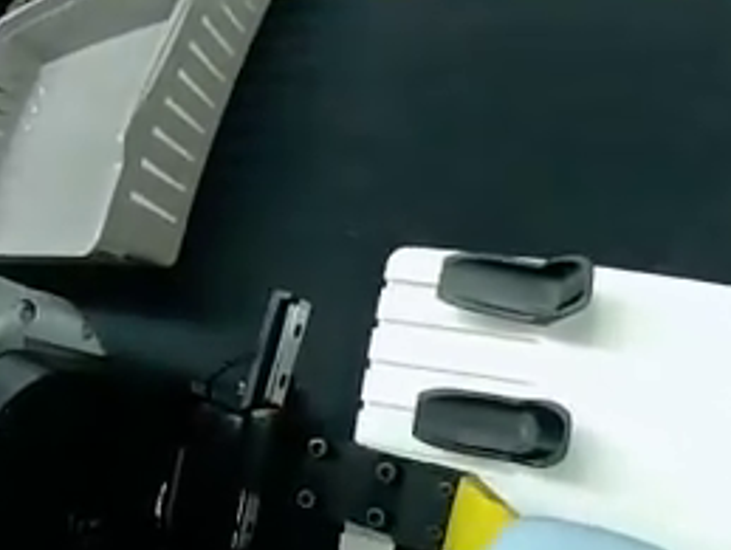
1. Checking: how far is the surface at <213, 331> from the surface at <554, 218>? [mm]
Approximately 201 millimeters
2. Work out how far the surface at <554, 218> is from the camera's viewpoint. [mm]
Approximately 280 millimeters
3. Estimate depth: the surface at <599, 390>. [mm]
Approximately 240 millimeters
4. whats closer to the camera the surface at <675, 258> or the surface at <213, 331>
The surface at <675, 258>
